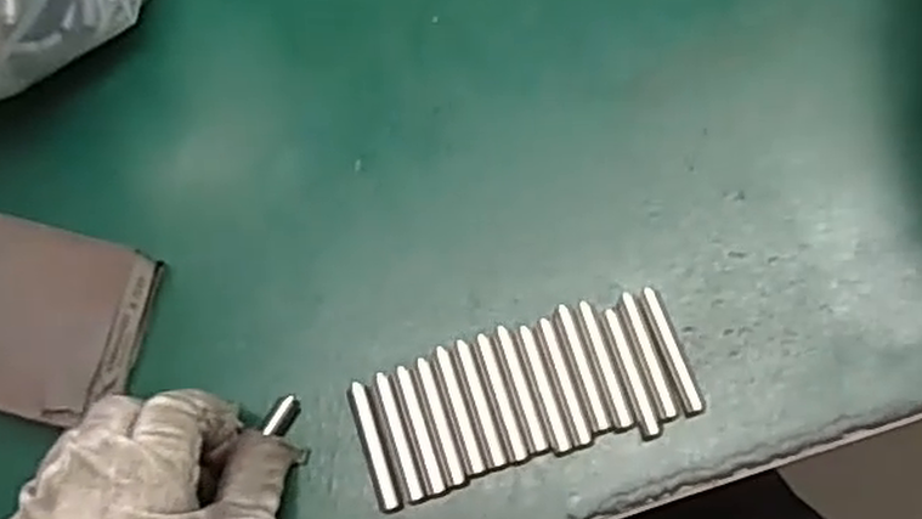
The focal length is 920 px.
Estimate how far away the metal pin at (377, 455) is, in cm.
33.3
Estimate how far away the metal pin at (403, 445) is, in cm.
33.2
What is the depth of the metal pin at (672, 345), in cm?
33.3
